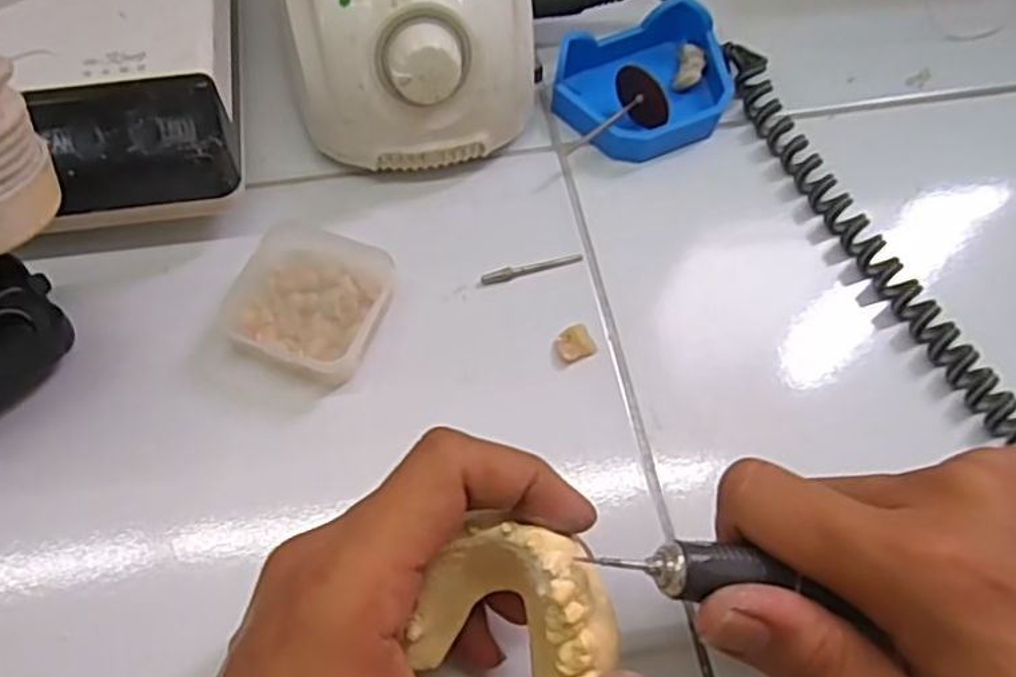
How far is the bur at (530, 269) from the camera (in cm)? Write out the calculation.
Edges: (479, 281), (583, 255)
Actual size ~ 4.5 cm
Size in pixels = sqrt((583 - 479)**2 + (281 - 255)**2) = 107 px
Focal length ~ 780 px
Depth = focal length * actual size / size in pixels = 780 * 4.5 / 107 = 32.8 cm
